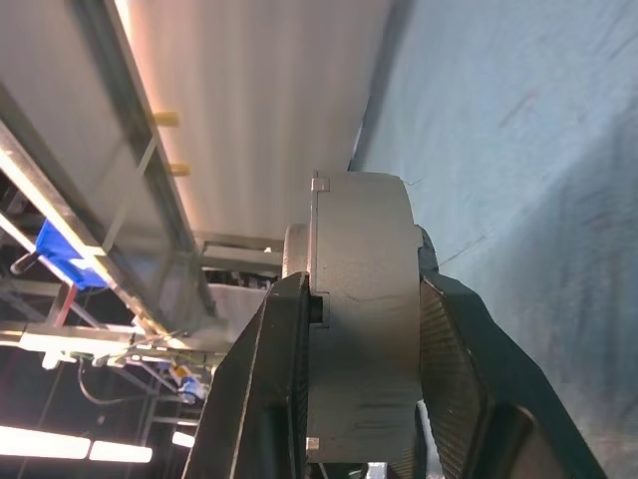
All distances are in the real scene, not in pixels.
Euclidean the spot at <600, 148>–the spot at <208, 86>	81.7 cm
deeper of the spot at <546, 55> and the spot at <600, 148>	the spot at <546, 55>
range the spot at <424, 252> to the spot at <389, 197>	1.7 cm
